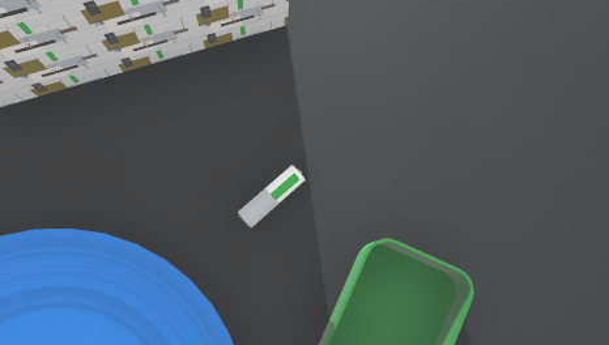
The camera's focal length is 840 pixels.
(1) So how far away from us is the tray at (395, 326) in this picture? In centimetres, please. Round it. Say it as you would aloud.
Solution: Fifty-eight centimetres
(2) is the battery at (271, 196) further away than 100 centimetres from cam
Solution: Nope
(3) please estimate depth for the spot at pixel (12, 233)
In centimetres, please. Round it. Say it as you would aloud.
Solution: Fifty-eight centimetres
(4) depth from camera for the spot at pixel (350, 73)
In centimetres, please. Round it. Say it as you would aloud.
Solution: Sixty-one centimetres
(5) what is distance of the spot at pixel (604, 88) to the camera
In centimetres, please. Round it. Say it as you would aloud.
Solution: Sixty-one centimetres
